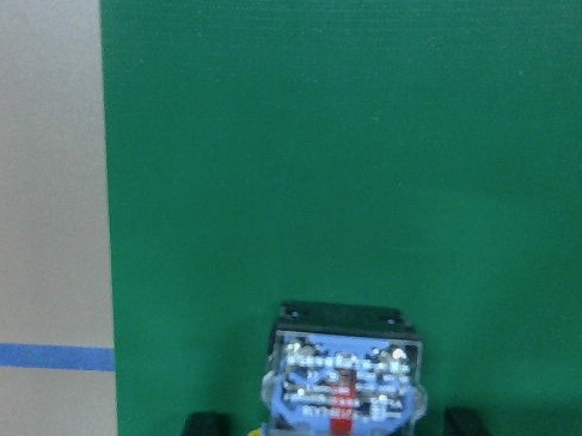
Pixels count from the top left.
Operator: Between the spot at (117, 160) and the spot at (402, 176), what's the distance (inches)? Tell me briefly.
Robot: Estimated: 2.8 in.
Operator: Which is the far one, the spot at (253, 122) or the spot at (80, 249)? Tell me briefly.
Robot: the spot at (80, 249)
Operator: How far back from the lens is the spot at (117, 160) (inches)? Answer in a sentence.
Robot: It's 5.5 in away.
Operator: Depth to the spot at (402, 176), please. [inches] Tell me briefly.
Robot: About 5.5 in.
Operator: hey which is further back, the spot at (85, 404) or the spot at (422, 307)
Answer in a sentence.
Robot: The farther one is the spot at (85, 404).
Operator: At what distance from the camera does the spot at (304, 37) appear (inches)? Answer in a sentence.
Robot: It's about 5.4 in away.
